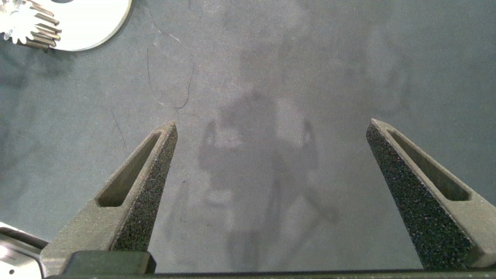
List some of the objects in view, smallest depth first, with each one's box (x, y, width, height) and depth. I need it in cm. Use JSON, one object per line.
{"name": "silver metal gear", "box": [0, 0, 61, 49], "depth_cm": 22.6}
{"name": "white round disc", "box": [36, 0, 96, 51], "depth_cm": 25.2}

